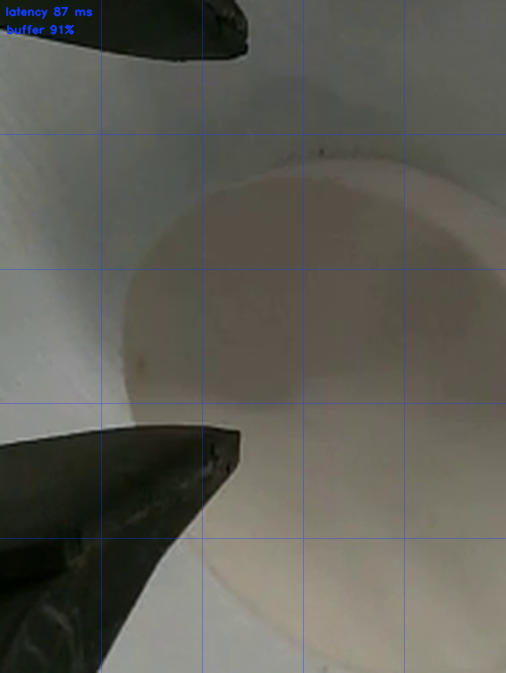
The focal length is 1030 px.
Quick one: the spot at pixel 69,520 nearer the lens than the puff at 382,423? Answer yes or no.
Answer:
Yes.
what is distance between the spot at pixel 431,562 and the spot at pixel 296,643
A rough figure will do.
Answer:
4 centimeters.
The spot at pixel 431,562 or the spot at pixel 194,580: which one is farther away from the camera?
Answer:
The spot at pixel 194,580.
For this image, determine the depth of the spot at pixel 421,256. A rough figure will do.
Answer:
15 centimeters.
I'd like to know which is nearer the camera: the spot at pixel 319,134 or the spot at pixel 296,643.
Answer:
The spot at pixel 319,134.
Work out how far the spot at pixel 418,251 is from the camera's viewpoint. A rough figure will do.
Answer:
15 centimeters.
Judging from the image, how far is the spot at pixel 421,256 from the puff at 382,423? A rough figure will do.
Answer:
3 centimeters.
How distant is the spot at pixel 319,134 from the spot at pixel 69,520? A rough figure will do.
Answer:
8 centimeters.
